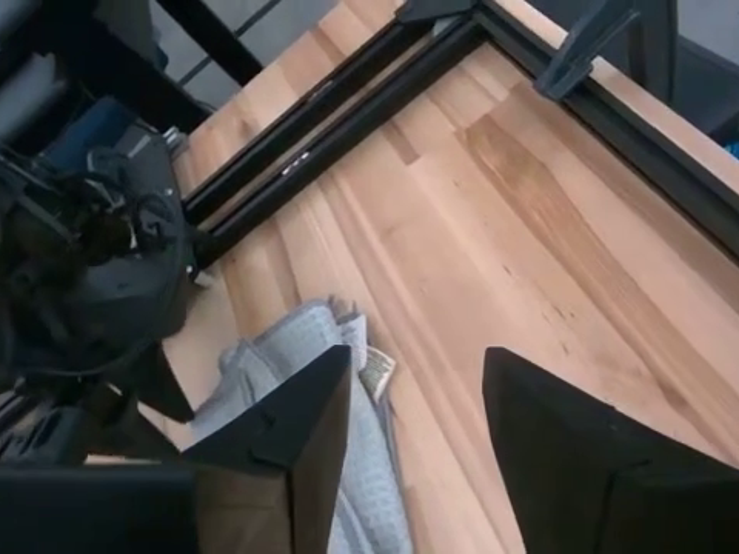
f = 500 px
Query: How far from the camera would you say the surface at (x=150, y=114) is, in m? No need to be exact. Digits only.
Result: 0.73
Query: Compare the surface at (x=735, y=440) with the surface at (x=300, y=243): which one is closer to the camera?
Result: surface at (x=735, y=440)
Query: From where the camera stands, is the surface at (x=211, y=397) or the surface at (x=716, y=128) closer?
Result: surface at (x=211, y=397)
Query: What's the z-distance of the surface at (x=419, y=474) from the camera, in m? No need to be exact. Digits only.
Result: 0.29
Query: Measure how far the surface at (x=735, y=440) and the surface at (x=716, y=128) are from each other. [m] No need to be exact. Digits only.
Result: 0.60
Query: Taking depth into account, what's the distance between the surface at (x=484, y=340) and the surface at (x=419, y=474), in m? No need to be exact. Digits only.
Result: 0.09
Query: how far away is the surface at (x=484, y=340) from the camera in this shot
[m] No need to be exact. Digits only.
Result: 0.30
